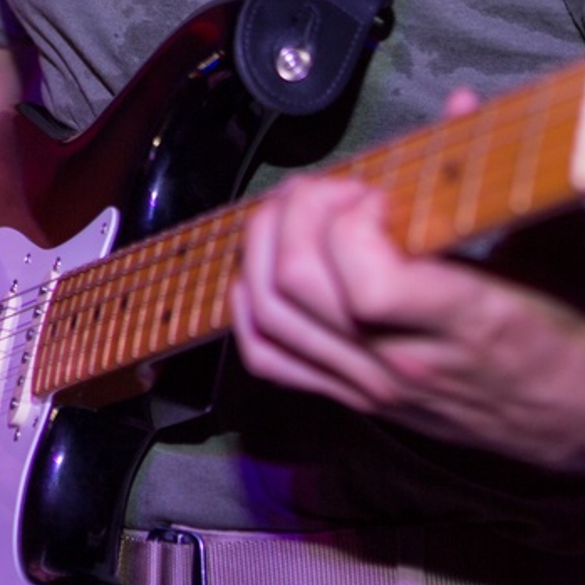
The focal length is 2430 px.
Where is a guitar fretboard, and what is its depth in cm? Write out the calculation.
Pixel: (419, 220)
Opposite edges: (37, 356), (575, 124)
Apparent size = √((575 - 37)² + (356 - 124)²) = 586 px
Actual size ≈ 23.9 cm
Depth = focal length × actual size / apparent size = 2430 × 23.9 / 586 = 99.1 cm
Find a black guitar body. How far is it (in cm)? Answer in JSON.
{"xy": [82, 429], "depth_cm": 118.2}
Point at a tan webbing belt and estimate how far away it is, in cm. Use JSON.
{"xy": [347, 584], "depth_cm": 114.8}
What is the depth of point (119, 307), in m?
1.15
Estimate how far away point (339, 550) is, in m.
1.15
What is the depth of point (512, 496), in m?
1.12
